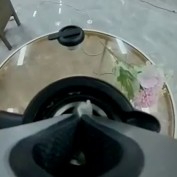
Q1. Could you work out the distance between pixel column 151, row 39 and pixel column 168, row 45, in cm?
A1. 20.3 centimeters

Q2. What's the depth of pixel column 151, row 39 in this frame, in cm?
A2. 100.5 centimeters

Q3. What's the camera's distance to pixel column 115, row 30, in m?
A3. 1.039 meters

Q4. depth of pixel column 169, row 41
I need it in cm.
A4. 99.7 centimeters

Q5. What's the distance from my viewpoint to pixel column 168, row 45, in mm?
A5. 979 millimeters

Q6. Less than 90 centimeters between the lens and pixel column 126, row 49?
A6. yes

